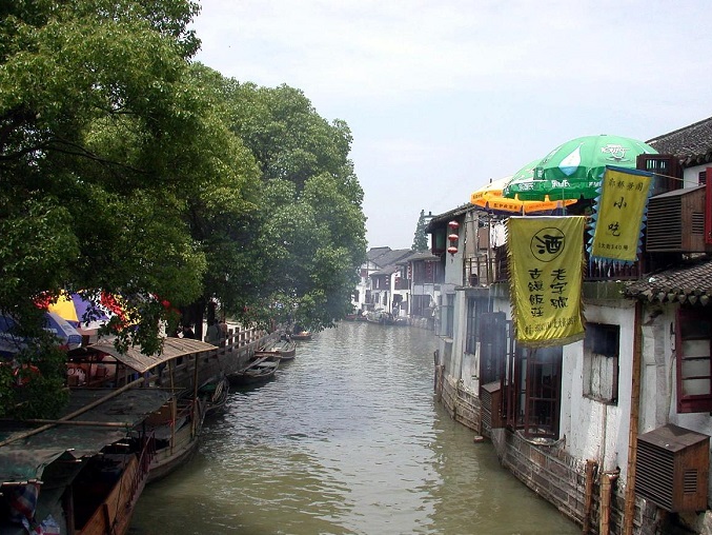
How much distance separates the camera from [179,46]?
1089cm

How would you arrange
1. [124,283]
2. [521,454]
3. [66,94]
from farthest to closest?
[521,454] → [124,283] → [66,94]

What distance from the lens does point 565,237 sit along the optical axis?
486 inches

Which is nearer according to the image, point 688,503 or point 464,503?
point 688,503

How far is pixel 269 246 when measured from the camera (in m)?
25.1

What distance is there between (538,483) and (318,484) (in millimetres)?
5015

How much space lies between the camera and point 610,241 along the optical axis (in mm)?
11425

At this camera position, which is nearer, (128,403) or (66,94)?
(66,94)

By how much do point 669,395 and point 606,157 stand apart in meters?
5.25

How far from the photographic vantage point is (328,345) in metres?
48.9

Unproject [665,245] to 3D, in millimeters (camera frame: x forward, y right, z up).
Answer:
(11303, 4890, 341)

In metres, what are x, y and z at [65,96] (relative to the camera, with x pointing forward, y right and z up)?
(9.08, -3.67, 2.16)

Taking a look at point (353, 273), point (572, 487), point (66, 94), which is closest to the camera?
point (66, 94)

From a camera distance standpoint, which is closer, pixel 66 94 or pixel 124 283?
pixel 66 94

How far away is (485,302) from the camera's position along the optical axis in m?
21.6

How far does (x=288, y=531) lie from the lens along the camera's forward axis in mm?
13569

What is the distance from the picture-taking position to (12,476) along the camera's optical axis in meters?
7.78

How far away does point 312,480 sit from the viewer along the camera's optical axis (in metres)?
16.8

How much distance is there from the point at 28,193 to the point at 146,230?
172 cm

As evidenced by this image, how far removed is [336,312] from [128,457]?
16017 millimetres

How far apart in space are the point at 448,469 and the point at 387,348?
30520mm

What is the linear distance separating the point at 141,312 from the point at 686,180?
30.8ft

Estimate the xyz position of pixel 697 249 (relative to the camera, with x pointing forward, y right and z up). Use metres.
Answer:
(10.98, 5.25, 0.28)
